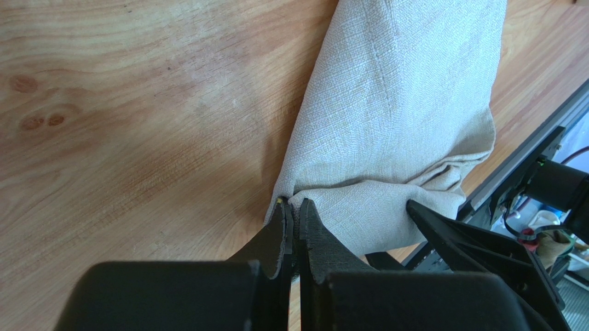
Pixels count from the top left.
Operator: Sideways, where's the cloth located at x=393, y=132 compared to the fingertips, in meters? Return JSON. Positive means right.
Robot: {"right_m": 0.059}
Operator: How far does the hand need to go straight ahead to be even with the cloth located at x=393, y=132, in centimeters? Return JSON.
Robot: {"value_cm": 5.4}
